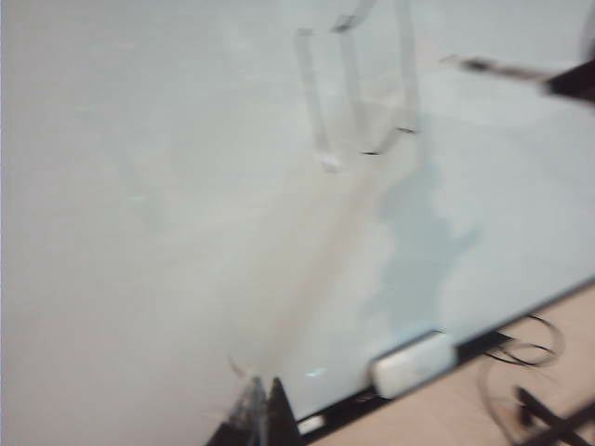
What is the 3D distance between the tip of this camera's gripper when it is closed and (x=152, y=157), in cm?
36.7

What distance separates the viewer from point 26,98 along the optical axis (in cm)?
36.2

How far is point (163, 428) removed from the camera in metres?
0.537

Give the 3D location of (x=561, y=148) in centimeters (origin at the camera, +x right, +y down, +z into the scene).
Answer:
(37.0, -11.0, 61.4)

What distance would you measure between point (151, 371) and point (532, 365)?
4.541 ft

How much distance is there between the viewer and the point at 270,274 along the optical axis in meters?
0.513

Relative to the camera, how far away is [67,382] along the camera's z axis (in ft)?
1.544

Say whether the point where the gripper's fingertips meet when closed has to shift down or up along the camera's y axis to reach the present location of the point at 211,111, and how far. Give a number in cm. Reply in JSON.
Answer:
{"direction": "up", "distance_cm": 15.1}

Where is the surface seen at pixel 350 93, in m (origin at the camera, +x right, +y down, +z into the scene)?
(0.049, -0.145, 0.467)

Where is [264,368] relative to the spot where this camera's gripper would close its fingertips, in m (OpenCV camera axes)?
(-0.045, 0.154, 0.465)

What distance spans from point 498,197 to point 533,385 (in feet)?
3.510

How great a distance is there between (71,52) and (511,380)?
5.028ft

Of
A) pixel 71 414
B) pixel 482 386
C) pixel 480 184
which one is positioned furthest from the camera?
pixel 482 386

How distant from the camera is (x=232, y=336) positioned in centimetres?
52.5

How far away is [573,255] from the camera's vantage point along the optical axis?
0.708m

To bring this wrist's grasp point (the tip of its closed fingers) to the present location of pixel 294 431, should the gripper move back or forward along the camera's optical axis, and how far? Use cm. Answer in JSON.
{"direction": "back", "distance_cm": 1.7}

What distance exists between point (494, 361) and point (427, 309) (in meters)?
1.061

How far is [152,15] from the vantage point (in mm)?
374

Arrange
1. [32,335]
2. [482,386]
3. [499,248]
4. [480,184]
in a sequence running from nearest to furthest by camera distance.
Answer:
[32,335], [480,184], [499,248], [482,386]

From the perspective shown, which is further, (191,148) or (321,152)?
(321,152)

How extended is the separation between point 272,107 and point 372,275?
0.262 metres

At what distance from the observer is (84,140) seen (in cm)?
39.0

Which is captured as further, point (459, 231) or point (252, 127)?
point (459, 231)

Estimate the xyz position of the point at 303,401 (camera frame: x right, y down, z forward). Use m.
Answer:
(-0.003, 0.255, 0.606)

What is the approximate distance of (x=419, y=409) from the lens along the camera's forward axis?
4.578ft

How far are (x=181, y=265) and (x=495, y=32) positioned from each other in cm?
45.9

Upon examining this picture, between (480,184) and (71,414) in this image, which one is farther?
(480,184)
